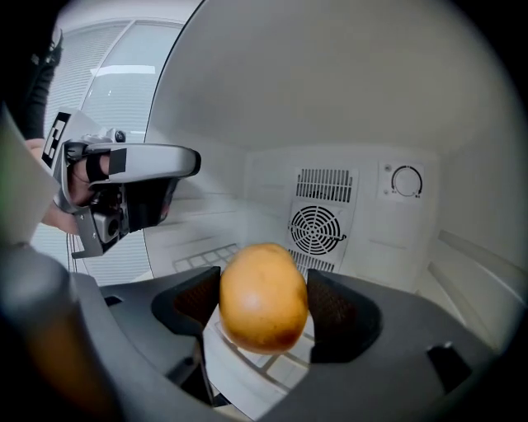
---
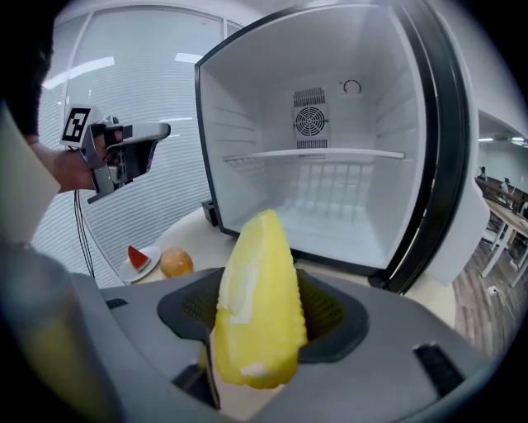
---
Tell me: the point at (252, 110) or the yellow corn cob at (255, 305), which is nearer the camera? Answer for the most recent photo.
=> The yellow corn cob at (255, 305)
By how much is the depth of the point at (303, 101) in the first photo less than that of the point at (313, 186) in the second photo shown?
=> 285 millimeters
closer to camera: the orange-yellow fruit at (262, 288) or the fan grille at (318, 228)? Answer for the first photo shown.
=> The orange-yellow fruit
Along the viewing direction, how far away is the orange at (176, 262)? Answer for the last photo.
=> 211 millimeters
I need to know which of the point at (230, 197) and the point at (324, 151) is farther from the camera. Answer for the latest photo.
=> The point at (230, 197)
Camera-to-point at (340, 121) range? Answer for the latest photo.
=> 259 millimeters
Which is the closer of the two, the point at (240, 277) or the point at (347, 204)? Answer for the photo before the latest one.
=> The point at (240, 277)
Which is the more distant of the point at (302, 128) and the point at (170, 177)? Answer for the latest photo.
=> The point at (170, 177)
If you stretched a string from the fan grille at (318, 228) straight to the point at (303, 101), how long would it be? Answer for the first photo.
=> 164 millimeters
